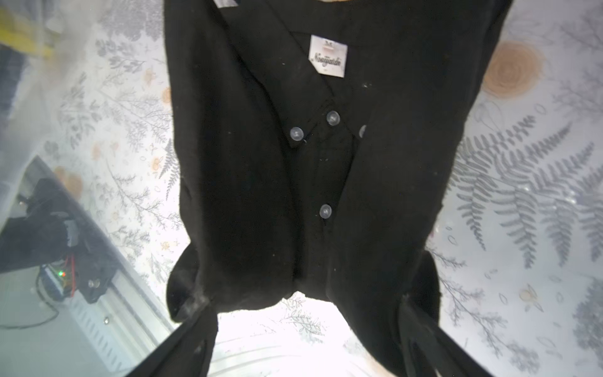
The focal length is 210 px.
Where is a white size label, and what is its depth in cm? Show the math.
Location: (327, 55)
Opposite edges: (309, 53), (345, 59)
Size in pixels = √((345 − 309)² + (59 − 53)²) = 36 px
Real size ≈ 3.3 cm
Depth = focal length × real size ÷ size in pixels = 210 × 3.3 ÷ 36 = 19.2 cm
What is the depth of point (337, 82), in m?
0.184
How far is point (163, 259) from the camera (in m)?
0.260
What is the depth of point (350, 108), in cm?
18.2
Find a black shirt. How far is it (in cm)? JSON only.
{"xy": [312, 190], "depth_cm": 18.1}
